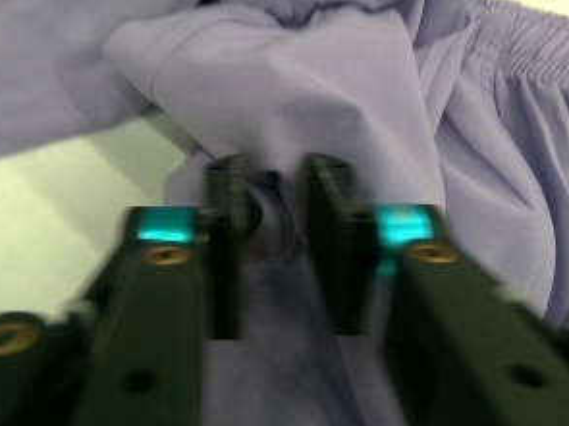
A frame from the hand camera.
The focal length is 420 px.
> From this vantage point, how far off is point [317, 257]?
about 10.2 centimeters
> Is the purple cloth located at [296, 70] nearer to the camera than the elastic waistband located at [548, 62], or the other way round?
the purple cloth
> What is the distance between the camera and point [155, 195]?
about 12.6 centimeters
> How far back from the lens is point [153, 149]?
about 13.5 centimeters
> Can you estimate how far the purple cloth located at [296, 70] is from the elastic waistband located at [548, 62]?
about 10.0 centimeters
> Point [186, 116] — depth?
about 13.1 centimeters
